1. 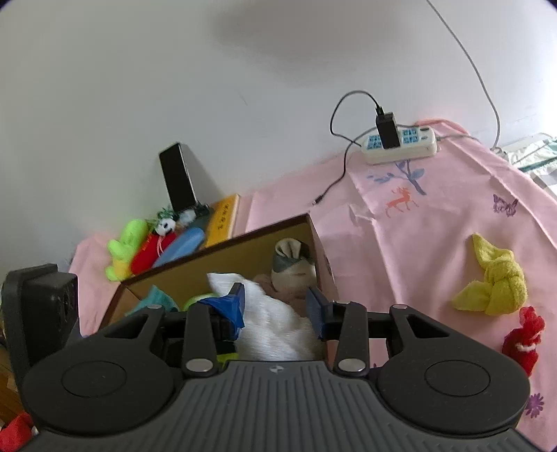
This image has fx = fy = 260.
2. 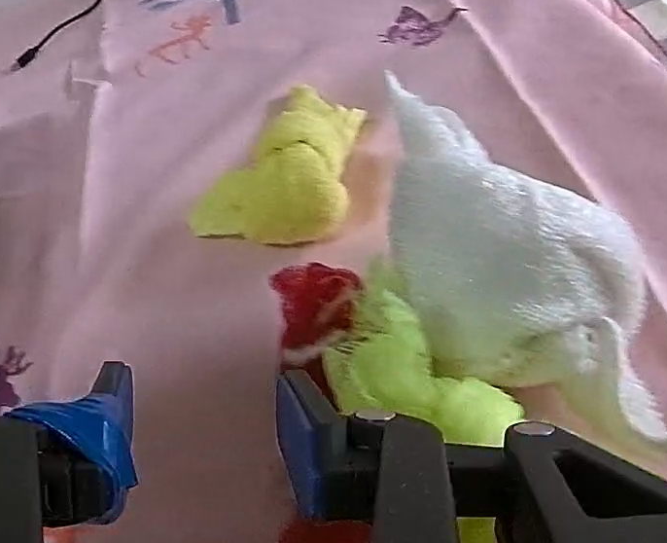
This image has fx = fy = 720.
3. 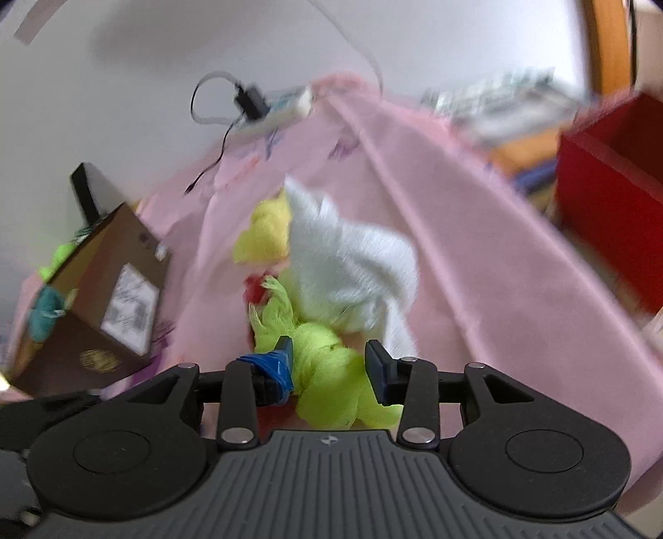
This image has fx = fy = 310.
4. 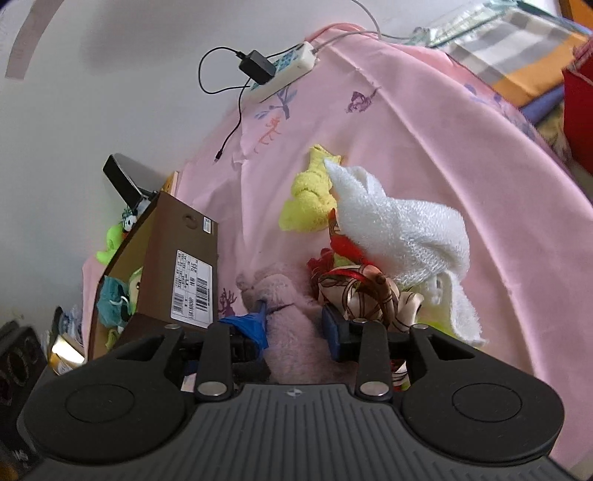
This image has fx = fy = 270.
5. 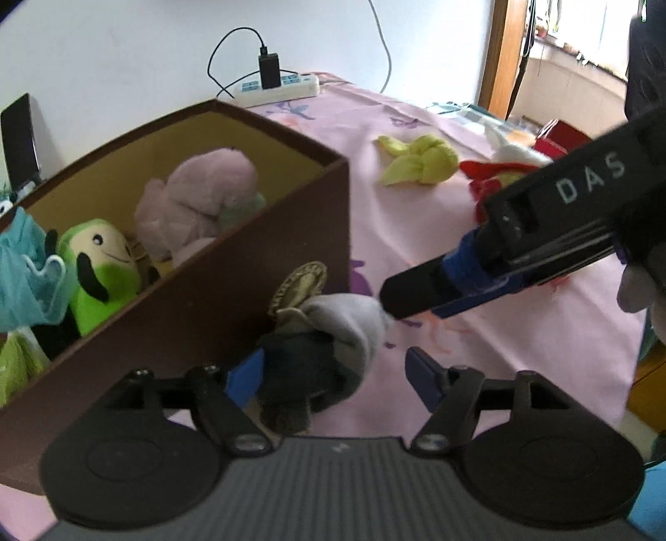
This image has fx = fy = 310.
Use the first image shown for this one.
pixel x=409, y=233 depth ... 34cm
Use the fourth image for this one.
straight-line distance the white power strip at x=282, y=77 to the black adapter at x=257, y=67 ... 6cm
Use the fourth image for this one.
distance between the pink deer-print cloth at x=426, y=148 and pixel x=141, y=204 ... 75cm
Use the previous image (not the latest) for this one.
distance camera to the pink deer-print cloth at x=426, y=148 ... 23cm
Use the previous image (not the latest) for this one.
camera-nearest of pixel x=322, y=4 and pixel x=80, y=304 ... pixel x=322, y=4
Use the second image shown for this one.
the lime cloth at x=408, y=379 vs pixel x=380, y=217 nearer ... the lime cloth at x=408, y=379
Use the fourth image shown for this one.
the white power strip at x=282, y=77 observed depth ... 47cm
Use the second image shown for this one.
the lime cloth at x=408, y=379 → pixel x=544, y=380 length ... 5cm
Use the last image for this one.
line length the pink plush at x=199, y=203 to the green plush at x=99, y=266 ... 9cm
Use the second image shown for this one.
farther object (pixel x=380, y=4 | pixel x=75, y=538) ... pixel x=380, y=4
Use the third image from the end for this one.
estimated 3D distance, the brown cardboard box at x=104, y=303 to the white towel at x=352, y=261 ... 26cm
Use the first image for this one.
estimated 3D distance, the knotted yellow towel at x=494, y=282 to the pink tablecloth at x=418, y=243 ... 13cm
